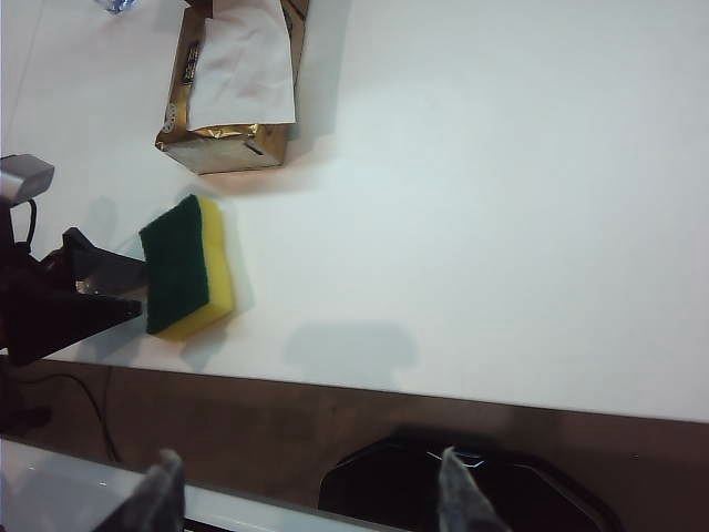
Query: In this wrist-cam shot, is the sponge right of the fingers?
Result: nope
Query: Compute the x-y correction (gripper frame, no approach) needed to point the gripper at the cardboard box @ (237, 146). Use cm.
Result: 9.6 cm to the left, then 4.8 cm down
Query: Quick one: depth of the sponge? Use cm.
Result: 39.7 cm
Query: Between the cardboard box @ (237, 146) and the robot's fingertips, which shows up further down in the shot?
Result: the robot's fingertips
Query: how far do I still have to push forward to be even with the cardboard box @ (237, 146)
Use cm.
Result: 32.7 cm
